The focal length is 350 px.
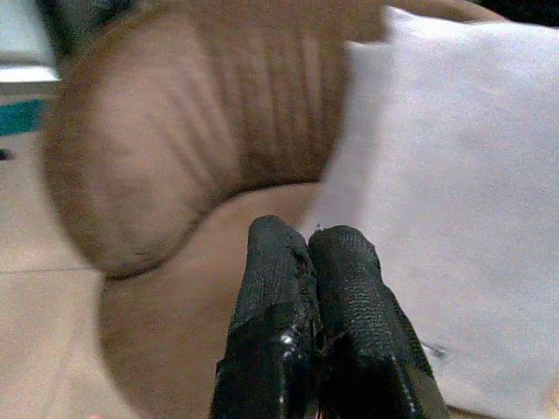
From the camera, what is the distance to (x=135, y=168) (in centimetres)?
51.8

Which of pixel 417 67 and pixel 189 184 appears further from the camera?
pixel 189 184

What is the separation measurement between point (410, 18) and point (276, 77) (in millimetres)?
306

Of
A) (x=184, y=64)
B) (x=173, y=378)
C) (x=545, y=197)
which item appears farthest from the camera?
(x=184, y=64)

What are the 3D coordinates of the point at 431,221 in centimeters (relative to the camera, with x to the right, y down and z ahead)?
(14.8, 1.6, 34.9)

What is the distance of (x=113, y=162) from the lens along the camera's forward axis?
490 mm

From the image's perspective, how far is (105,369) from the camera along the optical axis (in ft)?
1.64

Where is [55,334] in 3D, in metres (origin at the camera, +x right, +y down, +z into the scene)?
(-0.580, 0.333, 0.908)

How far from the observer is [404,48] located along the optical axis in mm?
371

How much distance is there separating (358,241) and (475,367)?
0.37 metres

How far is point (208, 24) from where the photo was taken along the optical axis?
0.60 meters

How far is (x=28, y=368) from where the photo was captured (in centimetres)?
85.0

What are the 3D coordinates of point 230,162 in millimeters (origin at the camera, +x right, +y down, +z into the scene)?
(-97, -81, 680)

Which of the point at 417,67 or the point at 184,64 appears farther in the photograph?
the point at 184,64

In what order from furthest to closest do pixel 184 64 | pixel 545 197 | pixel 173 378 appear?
pixel 184 64 → pixel 173 378 → pixel 545 197

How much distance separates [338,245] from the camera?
0.08 metres

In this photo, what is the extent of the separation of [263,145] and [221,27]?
0.22 metres

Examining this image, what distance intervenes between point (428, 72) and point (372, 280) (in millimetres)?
349

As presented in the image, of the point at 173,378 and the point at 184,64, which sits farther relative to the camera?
the point at 184,64

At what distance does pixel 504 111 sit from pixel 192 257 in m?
0.48

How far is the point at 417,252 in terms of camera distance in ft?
1.16

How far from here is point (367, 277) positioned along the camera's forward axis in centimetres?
6.8

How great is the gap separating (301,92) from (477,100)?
37.4 cm
